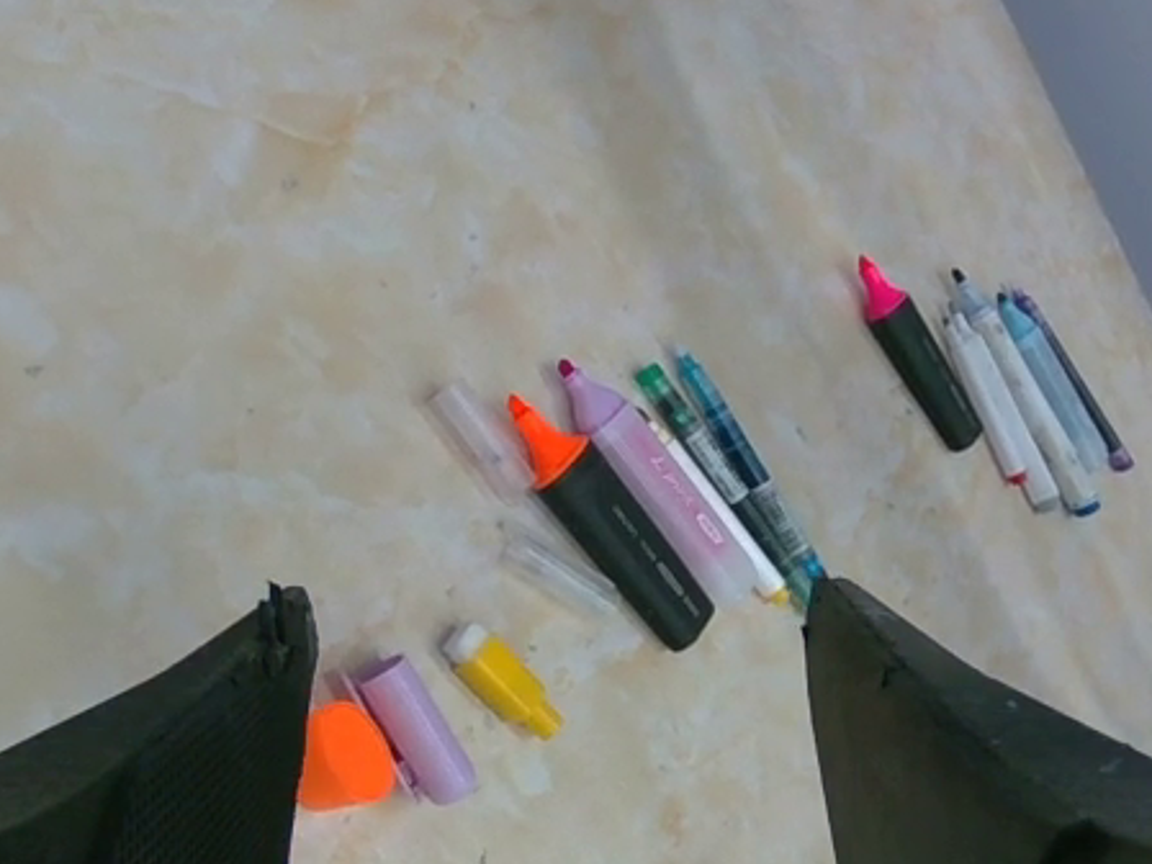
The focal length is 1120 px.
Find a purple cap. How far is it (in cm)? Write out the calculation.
Pixel: (387, 687)
Opposite edges: (373, 665), (456, 800)
Apparent size = √((456 − 373)² + (800 − 665)²) = 158 px
Physical size ≈ 4.2 cm
Depth = focal length × physical size / apparent size = 1120 × 4.2 / 158 = 29.8 cm
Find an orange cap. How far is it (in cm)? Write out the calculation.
Pixel: (348, 777)
Opposite edges: (348, 703), (348, 806)
Apparent size = 806 − 703 = 103 px
Physical size ≈ 2.4 cm
Depth = focal length × physical size / apparent size = 1120 × 2.4 / 103 = 26.1 cm
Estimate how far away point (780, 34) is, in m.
0.536
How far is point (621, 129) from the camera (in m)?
0.443
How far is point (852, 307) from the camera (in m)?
0.499
